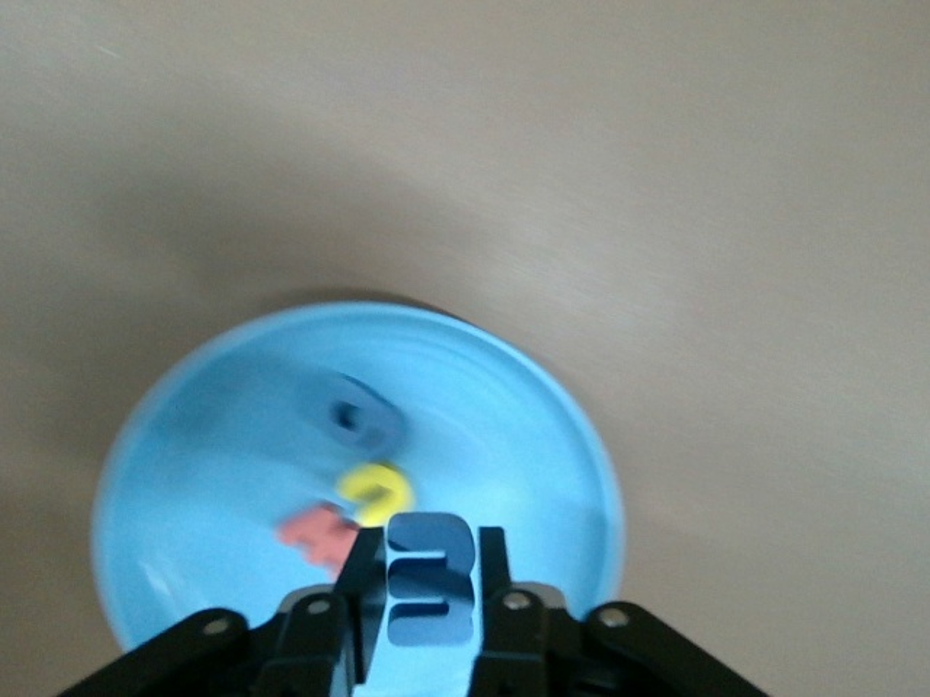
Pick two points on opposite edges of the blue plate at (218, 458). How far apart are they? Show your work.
Actual size: about 18.5 cm
Edges: (101, 485), (604, 448)
Apparent size = sqrt((604 - 101)^2 + (485 - 448)^2) = 504 px
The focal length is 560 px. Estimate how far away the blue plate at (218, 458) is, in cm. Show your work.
Distance from the camera = focal length * actual size / apparent size = 560 * 18.5 / 504 = 20.6 cm
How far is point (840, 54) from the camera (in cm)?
22.3
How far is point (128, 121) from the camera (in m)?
0.202
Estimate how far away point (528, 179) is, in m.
0.220
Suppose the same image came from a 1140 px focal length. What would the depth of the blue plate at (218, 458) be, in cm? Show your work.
Distance from the camera = focal length * actual size / apparent size = 1140 * 18.5 / 504 = 41.8 cm
